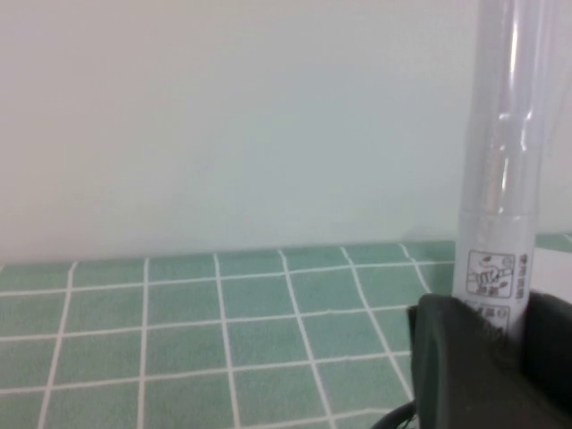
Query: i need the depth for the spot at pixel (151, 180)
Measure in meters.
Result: about 0.35 meters
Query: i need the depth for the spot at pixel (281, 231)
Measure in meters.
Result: about 0.39 meters
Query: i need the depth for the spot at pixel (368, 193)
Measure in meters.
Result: about 0.38 meters
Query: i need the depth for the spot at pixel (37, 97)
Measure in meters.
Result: about 0.31 meters
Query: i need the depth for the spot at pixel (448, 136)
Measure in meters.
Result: about 0.36 meters
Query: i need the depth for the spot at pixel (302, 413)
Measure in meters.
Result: about 0.27 meters
